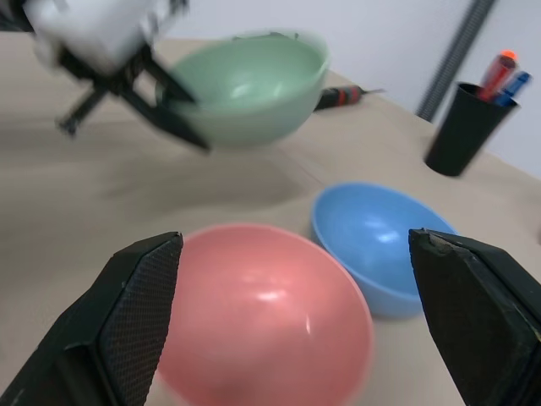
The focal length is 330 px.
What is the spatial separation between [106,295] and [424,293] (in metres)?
0.078

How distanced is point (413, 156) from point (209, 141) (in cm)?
38.1

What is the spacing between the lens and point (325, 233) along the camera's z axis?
0.983 ft

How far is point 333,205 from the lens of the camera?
0.311 metres

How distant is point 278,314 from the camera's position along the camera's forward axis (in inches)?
9.37

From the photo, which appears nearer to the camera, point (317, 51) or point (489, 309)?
point (489, 309)

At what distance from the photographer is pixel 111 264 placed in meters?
0.074

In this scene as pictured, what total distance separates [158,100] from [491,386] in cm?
25.8

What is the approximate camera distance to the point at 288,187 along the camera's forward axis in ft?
1.258

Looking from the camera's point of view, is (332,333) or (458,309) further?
(332,333)

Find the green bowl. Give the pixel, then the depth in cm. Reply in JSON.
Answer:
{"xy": [244, 85], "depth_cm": 32.7}

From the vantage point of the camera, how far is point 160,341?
82mm

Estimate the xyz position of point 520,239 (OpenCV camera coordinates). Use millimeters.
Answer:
(315, 46, 408)

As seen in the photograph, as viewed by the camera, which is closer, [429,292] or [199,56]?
[429,292]

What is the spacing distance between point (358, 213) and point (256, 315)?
149mm

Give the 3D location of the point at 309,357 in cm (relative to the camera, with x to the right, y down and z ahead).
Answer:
(2.8, 10.0, 21.6)

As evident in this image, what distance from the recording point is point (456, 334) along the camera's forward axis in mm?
74

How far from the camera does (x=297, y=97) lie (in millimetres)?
243
